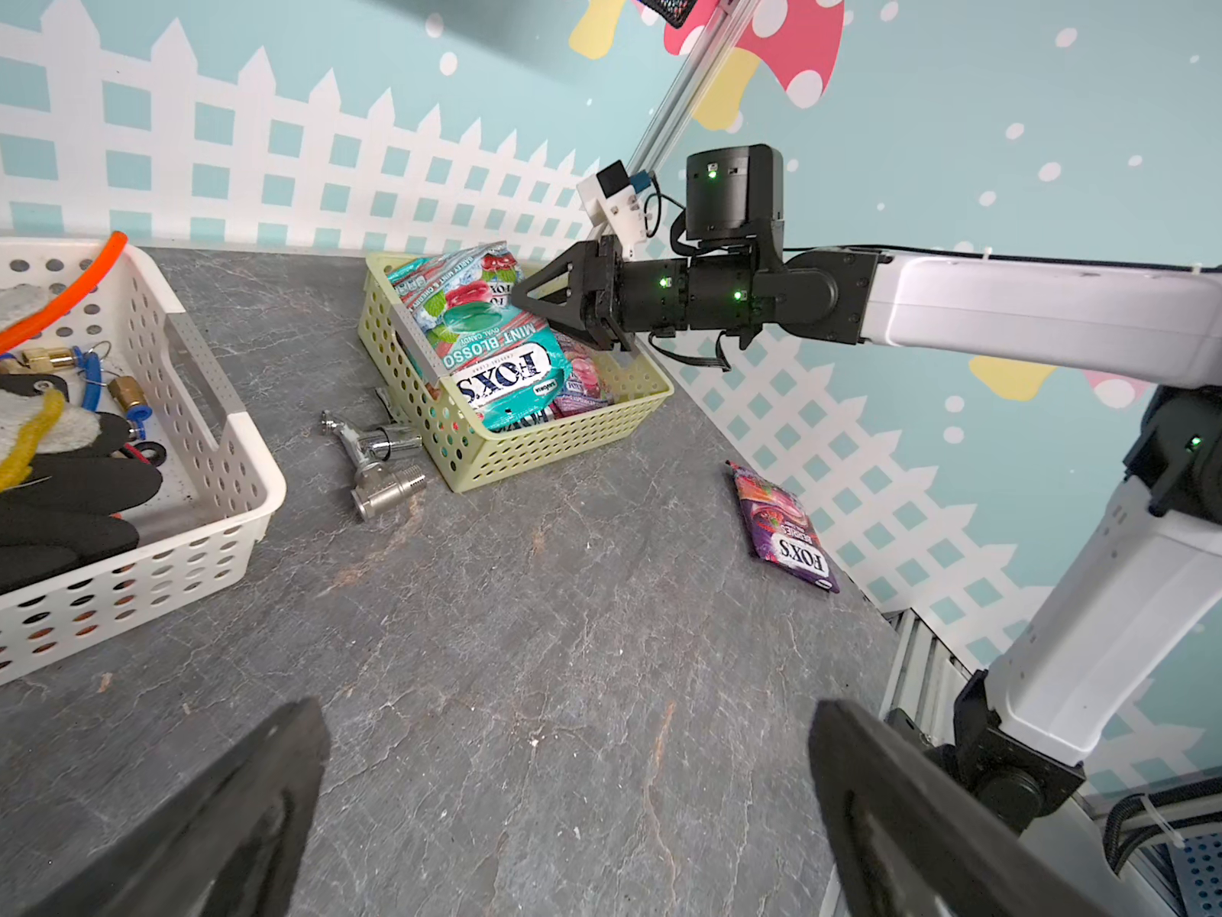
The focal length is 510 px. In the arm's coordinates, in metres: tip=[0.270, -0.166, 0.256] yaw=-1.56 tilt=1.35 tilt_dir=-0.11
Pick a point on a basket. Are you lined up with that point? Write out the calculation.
Basket: pixel (141, 313)
Where the gripper would land, going straight down: below the picture
Offset right in the picture ~ -0.212 m
Offset up in the picture ~ 0.263 m
Picture right, in the arm's axes = (cos(yaw), sin(yaw)) = (cos(-1.56), sin(-1.56)) = (0.011, -1.000)
Picture up, in the arm's axes = (-sin(yaw), cos(yaw)) = (1.000, 0.011)
Move = offset right * picture right + offset up * picture up = -0.212 * (0.011, -1.000) + 0.263 * (1.000, 0.011) = (0.261, 0.215) m
Goal = tip + move = (0.270, -0.166) + (0.261, 0.215) = (0.531, 0.049) m
Length of the move = sqrt(0.261**2 + 0.215**2) = 0.338 m
Lined up (within 0.02 m)? 0.338 >= 0.02, so no
